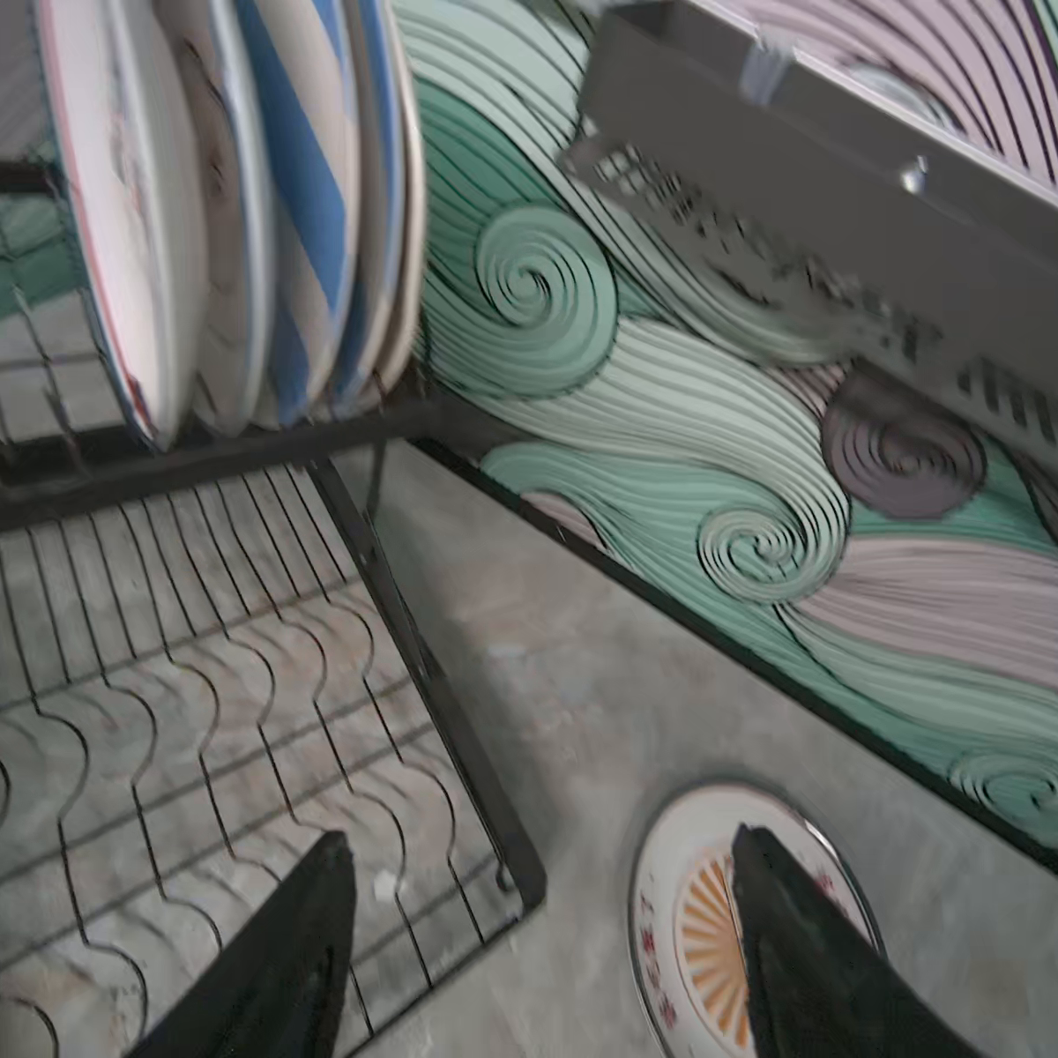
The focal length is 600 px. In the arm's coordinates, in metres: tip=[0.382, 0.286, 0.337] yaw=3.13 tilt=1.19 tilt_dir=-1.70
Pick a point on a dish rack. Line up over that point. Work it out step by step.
Dish rack: at (157, 777)
Going straight down, the gripper lands at: (359, 1008)
Offset right in the image ≈ -0.141 m
Offset up in the image ≈ 0.104 m
Image right, in the arm's axes = (cos(yaw), sin(yaw)) = (cos(3.13), sin(3.13)) = (-1.000, 0.012)
Image up, in the arm's axes = (-sin(yaw), cos(yaw)) = (-0.012, -1.000)
Move = offset right · image right + offset up · image up = -0.141 · (-1.000, 0.012) + 0.104 · (-0.012, -1.000) = (0.140, -0.106) m
Goal = tip + move = (0.382, 0.286) + (0.140, -0.106) = (0.522, 0.180) m
Length of the move = √(0.140² + (-0.106)²) = 0.176 m
Lined up before the move (within 0.02 m)? 0.176 ≥ 0.02, so no
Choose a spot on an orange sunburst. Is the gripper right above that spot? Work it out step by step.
Orange sunburst: at (709, 938)
Going straight down, the gripper lands at: (359, 1008)
Offset right in the image ≈ 0.228 m
Offset up in the image ≈ 0.039 m
Image right, in the arm's axes = (cos(yaw), sin(yaw)) = (cos(3.13), sin(3.13)) = (-1.000, 0.012)
Image up, in the arm's axes = (-sin(yaw), cos(yaw)) = (-0.012, -1.000)
Move = offset right · image right + offset up · image up = 0.228 · (-1.000, 0.012) + 0.039 · (-0.012, -1.000) = (-0.228, -0.036) m
Goal = tip + move = (0.382, 0.286) + (-0.228, -0.036) = (0.154, 0.250) m
Length of the move = √((-0.228)² + (-0.036)²) = 0.231 m
Lined up (within 0.02 m)? 0.231 ≥ 0.02, so no
